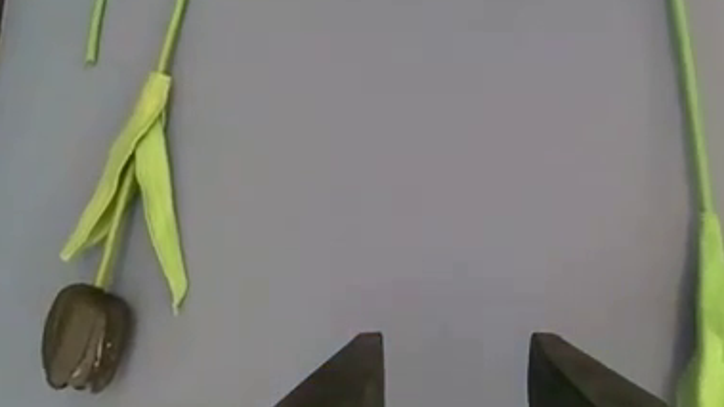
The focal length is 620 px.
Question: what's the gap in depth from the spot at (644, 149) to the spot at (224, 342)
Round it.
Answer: 4 cm

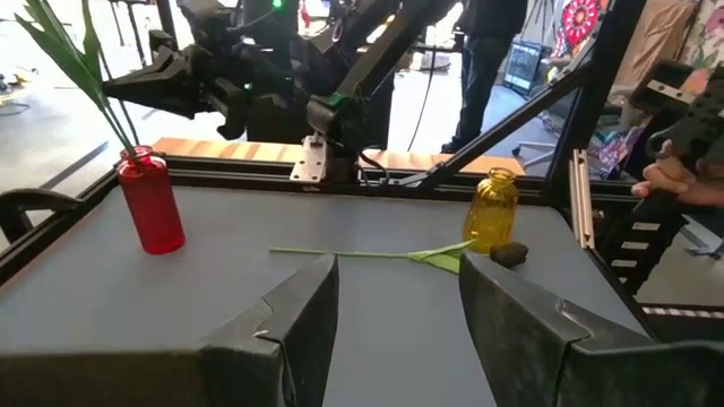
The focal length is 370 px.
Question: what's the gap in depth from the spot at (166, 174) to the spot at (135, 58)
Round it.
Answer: 330 cm

